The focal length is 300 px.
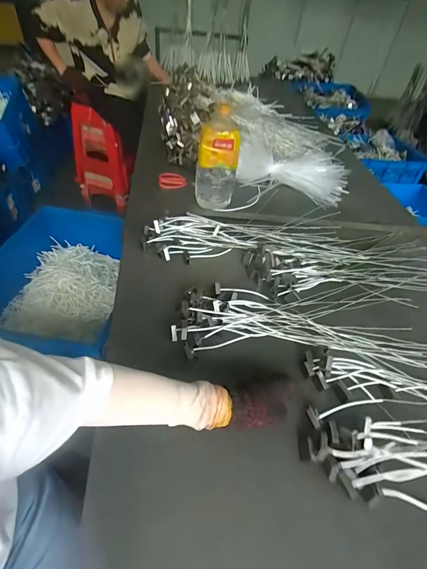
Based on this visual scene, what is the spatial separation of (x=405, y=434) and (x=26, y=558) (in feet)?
1.979

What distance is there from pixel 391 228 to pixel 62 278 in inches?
44.63

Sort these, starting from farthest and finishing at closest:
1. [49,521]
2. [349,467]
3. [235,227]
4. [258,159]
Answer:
[258,159] → [235,227] → [349,467] → [49,521]

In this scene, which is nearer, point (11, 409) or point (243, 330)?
point (11, 409)

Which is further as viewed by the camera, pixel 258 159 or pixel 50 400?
pixel 258 159

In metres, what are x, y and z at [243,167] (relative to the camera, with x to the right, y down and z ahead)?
(0.113, -0.437, 1.129)

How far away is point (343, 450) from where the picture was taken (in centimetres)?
49.6

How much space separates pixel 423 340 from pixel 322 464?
1.325ft

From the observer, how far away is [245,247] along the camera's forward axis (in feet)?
2.817

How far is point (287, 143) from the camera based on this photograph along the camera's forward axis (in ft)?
4.671

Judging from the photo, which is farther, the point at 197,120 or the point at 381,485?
the point at 197,120

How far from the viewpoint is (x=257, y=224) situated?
93.7 cm

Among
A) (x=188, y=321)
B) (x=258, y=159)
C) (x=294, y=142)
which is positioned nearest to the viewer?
(x=188, y=321)

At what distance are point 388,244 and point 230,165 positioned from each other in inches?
21.72

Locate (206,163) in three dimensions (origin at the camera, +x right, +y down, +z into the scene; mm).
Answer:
(-21, -365, 915)

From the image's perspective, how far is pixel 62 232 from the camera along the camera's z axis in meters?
1.113

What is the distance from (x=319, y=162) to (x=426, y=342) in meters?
0.740

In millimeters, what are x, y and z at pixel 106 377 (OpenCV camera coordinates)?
(-129, 112, 366)

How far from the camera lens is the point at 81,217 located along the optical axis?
3.527 ft

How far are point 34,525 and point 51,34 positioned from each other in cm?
199.6

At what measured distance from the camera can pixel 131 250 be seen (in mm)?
804

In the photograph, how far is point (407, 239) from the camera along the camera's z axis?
3.268 feet

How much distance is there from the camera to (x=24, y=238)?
1.083 meters
